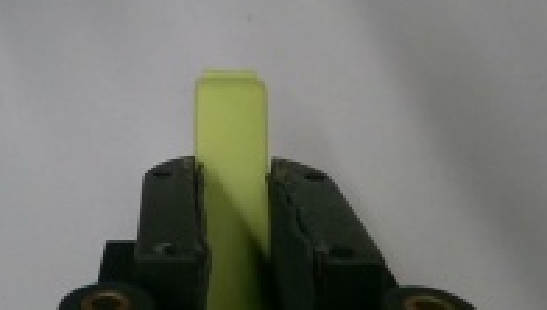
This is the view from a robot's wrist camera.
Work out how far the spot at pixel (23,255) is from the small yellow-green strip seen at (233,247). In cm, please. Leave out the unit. 10.4
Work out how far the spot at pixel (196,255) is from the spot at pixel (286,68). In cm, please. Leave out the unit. 13.1
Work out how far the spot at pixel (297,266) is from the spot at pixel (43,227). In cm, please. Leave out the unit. 11.7
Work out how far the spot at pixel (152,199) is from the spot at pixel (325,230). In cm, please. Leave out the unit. 2.4
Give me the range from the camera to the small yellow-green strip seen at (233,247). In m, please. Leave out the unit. 0.090
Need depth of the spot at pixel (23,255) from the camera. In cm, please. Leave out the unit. 16.8
